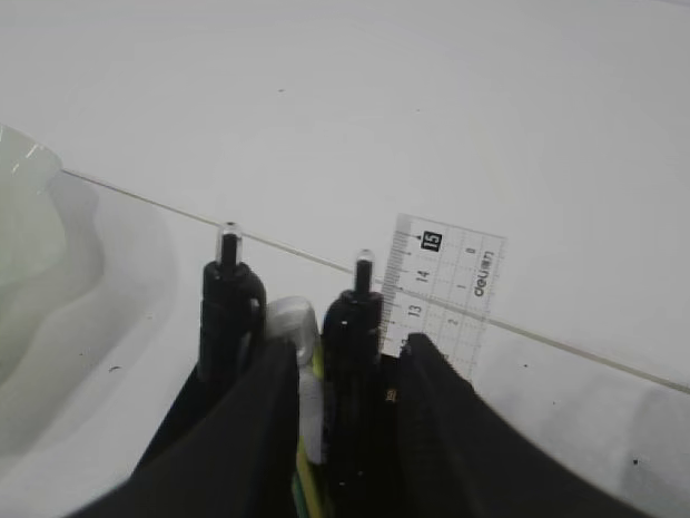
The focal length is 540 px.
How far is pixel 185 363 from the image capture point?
268mm

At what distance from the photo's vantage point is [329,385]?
115 mm

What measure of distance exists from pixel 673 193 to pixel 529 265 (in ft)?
0.471

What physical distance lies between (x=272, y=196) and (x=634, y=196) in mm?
252

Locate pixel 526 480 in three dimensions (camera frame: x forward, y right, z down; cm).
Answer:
(6.8, 2.2, 2.7)

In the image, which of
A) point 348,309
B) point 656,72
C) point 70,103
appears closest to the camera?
point 348,309

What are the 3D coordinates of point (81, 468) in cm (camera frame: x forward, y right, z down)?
(23.0, -10.8, 8.5)

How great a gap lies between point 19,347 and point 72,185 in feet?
0.425

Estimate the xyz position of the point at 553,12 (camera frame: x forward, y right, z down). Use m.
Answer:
(0.612, 0.237, -0.280)

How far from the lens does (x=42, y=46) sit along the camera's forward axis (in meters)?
0.495

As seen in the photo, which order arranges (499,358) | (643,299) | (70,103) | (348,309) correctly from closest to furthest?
(348,309), (499,358), (643,299), (70,103)

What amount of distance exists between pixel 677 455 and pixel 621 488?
0.114 feet

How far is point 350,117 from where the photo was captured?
0.436 m

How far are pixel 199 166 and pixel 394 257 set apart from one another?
267mm

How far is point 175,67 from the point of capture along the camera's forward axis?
18.90 inches

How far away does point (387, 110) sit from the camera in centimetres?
44.6

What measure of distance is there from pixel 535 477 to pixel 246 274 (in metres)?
0.070

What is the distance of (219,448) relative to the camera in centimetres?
7.7

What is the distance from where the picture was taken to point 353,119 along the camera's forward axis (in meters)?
0.434

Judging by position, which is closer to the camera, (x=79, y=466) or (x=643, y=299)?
(x=79, y=466)

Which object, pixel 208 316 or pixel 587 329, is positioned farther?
pixel 587 329

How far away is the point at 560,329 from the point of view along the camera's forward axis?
0.296 metres

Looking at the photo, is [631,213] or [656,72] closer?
[631,213]
